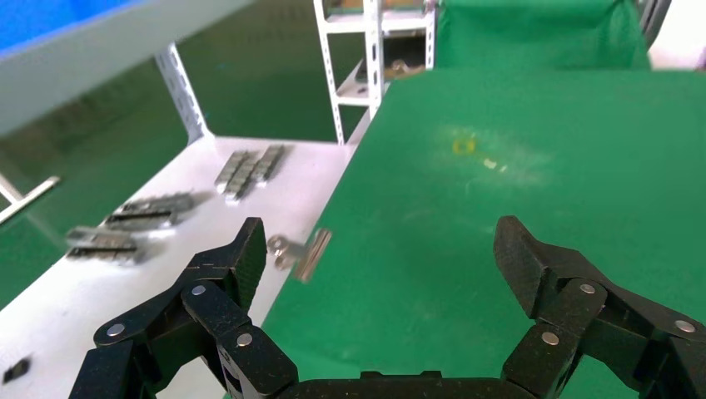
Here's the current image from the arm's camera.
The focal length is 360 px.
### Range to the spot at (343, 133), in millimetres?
1963

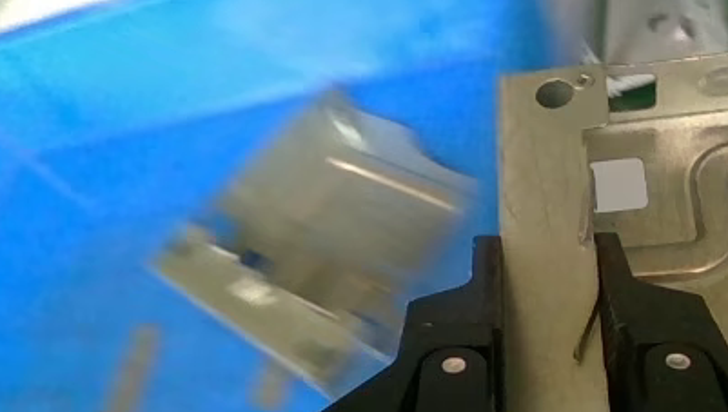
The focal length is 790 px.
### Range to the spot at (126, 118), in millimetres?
472

